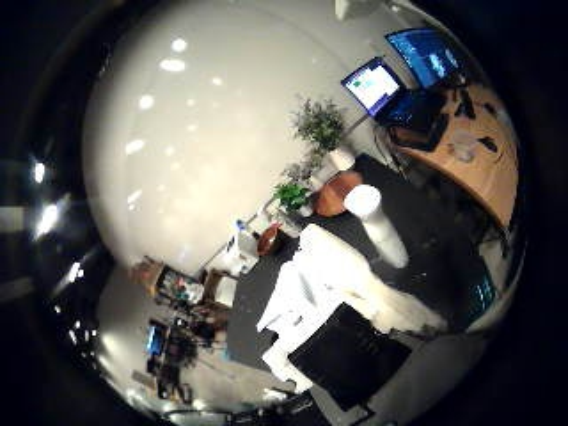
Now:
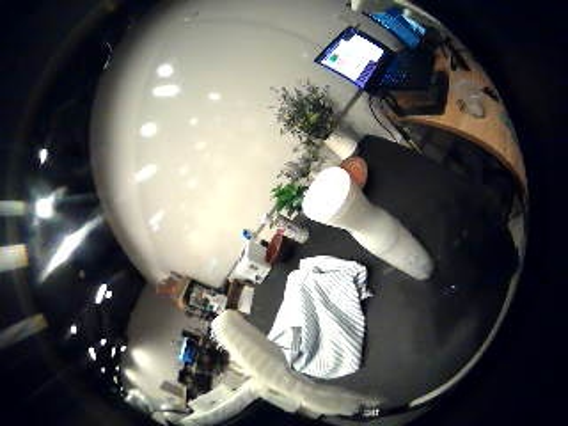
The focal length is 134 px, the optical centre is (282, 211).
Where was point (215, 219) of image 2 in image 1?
[205, 205]
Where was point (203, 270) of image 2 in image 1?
[179, 257]
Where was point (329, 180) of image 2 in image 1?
[366, 192]
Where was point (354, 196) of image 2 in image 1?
[380, 203]
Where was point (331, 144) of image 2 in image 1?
[334, 156]
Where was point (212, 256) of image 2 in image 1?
[192, 243]
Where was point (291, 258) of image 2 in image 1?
[280, 252]
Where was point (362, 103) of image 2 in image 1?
[366, 126]
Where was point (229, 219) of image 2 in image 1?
[220, 207]
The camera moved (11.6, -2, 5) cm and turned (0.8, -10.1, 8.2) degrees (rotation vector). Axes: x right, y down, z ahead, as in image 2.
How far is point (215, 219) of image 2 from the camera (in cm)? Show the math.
In image 1: (205, 205)
Lens distortion: too large to triangulate
Depth by eye ≈ 106.3 cm
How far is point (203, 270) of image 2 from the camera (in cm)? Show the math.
In image 1: (179, 257)
Lens distortion: too large to triangulate
Depth by eye ≈ 168.2 cm
